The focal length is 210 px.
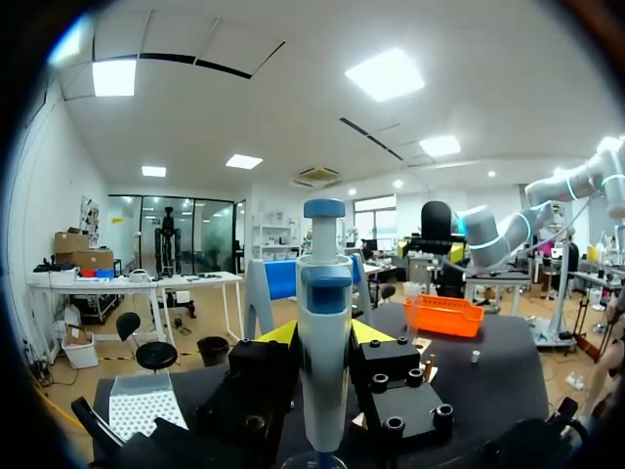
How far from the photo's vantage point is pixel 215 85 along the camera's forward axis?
144.5 cm

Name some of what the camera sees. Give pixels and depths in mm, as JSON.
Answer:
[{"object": "pipette", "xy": [324, 331], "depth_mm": 87}]

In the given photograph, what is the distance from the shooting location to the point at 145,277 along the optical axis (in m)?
1.210

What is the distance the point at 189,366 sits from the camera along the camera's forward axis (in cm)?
128.4

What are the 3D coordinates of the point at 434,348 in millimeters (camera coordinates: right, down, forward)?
(320, 298, 483)

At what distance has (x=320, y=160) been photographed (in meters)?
3.733

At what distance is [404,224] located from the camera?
5.475 m

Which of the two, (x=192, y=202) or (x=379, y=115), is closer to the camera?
(x=379, y=115)

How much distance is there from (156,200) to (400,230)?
22.463 feet

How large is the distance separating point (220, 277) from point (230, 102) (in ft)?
6.371

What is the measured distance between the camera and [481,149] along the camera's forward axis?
8.185 ft

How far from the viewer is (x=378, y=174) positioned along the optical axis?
14.204 feet

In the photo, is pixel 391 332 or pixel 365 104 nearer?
pixel 391 332

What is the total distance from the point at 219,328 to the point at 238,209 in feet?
14.545

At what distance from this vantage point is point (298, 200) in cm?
562.8

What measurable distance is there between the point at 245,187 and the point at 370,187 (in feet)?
10.967

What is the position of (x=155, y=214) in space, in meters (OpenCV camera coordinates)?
(-4.438, -0.807, 4.146)
